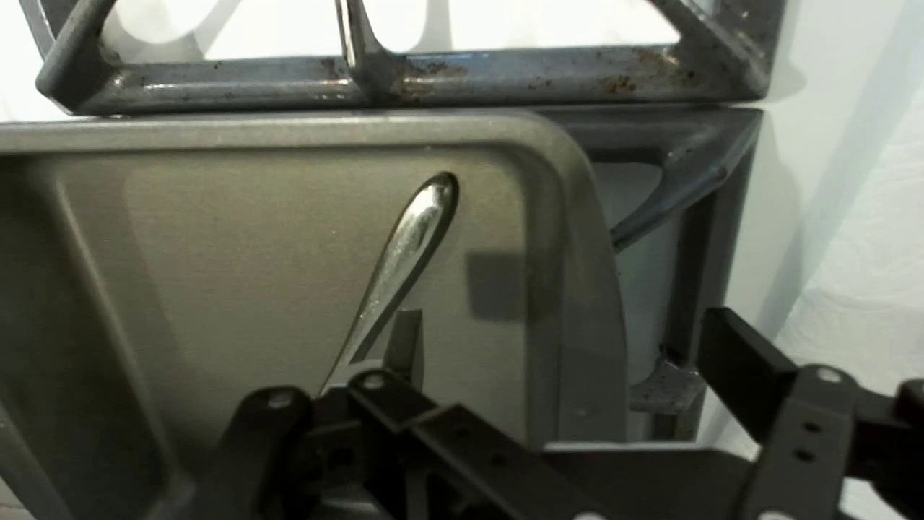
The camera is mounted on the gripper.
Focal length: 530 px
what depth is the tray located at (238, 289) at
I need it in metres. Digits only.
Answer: 0.211
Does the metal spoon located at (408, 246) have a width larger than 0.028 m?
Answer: No
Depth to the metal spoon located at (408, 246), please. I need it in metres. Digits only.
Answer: 0.187
